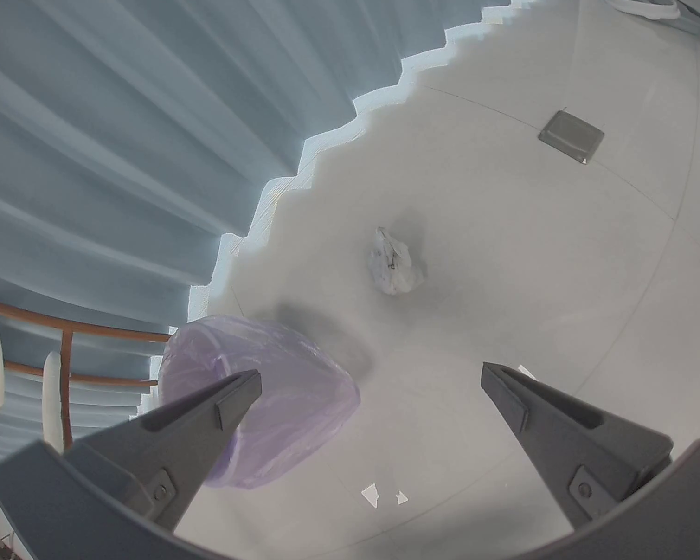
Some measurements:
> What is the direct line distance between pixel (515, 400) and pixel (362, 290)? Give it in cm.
40.8 cm
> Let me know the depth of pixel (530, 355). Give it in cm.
30.5 cm
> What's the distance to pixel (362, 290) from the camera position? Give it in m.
0.474 m
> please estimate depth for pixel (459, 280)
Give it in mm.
386 mm
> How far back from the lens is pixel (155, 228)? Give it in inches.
20.5 in
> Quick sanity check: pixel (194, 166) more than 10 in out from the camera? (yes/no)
yes
